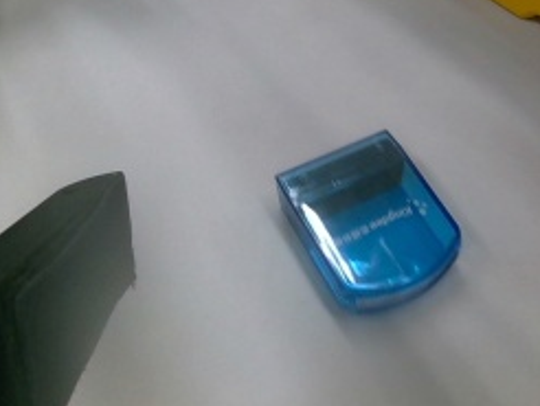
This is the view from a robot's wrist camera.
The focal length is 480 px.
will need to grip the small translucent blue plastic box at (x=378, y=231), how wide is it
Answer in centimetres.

5.1cm.

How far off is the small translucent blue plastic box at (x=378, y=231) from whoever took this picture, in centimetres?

16.8cm.

